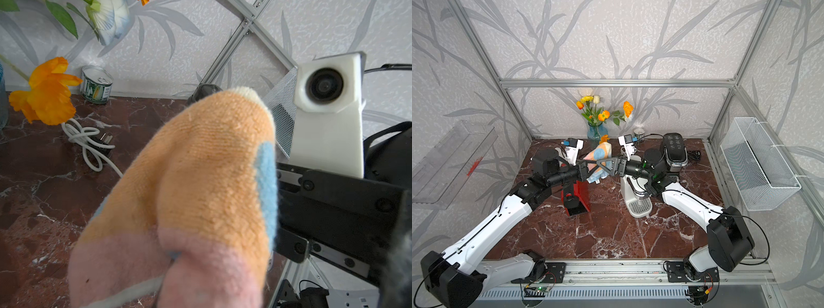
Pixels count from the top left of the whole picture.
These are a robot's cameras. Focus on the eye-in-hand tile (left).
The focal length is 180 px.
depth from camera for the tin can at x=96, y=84 Roughly 18 inches.
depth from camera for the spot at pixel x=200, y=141 Roughly 3 inches.
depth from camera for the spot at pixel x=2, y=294 Roughly 9 inches.
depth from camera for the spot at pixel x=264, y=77 Roughly 28 inches.
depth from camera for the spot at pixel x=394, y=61 Roughly 20 inches.
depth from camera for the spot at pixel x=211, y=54 Roughly 30 inches.
